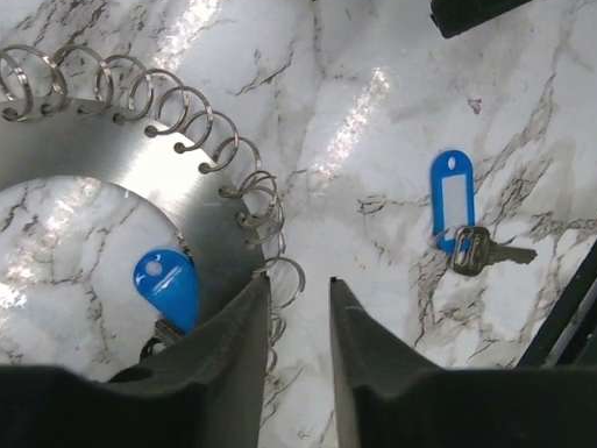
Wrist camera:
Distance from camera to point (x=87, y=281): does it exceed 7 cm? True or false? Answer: True
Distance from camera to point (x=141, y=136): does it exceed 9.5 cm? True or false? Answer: True
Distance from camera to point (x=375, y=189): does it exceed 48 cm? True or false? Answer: False
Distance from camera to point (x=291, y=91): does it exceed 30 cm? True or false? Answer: False
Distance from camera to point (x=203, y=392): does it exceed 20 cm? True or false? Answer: False
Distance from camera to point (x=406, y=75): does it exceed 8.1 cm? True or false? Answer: True
